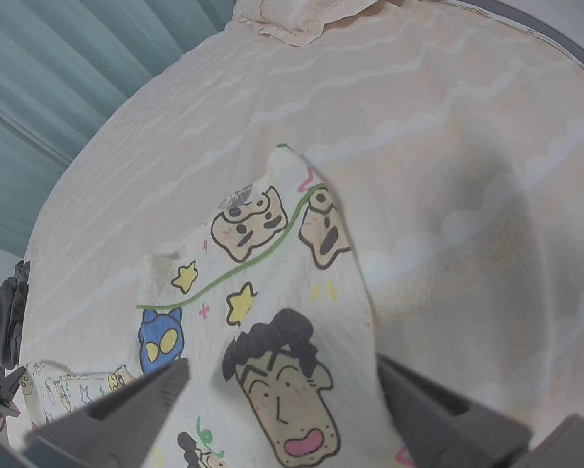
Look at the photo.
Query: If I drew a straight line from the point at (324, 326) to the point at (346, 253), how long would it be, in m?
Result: 0.031
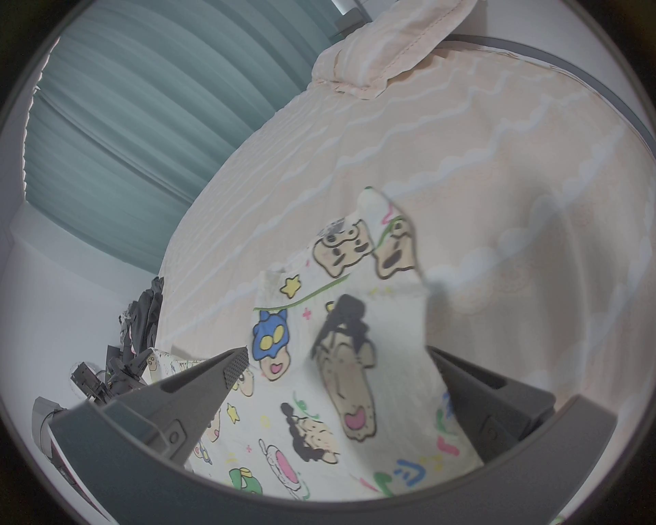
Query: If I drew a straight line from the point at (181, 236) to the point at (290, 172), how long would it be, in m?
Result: 0.852
